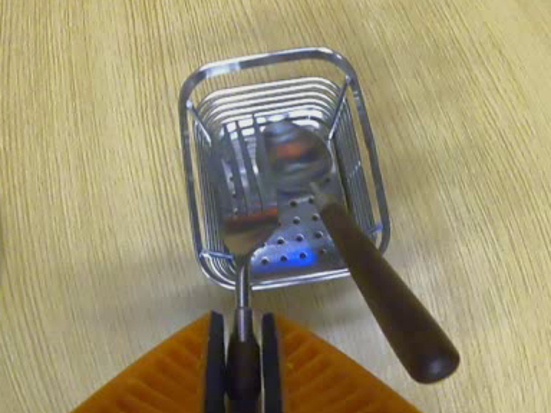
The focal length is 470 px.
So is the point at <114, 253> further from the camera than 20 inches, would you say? No
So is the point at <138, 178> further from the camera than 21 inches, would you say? No
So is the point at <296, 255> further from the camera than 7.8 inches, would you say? Yes
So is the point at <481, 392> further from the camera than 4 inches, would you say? Yes
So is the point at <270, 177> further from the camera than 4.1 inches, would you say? Yes
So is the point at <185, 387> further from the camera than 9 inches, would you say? No
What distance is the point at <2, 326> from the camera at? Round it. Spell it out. Eleven inches
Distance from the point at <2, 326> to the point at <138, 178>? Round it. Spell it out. Six inches
